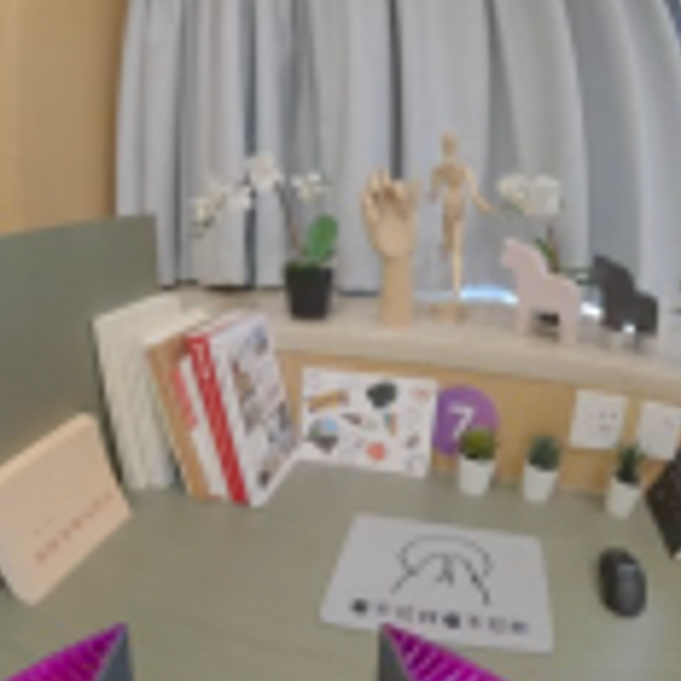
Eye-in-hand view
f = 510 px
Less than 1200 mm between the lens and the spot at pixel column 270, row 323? yes
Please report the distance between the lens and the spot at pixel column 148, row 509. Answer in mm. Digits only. 641
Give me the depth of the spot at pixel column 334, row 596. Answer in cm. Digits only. 49.7
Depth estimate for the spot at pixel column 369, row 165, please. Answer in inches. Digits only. 39.2
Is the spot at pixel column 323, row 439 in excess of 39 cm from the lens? yes
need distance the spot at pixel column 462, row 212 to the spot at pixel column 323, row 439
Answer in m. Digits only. 0.451
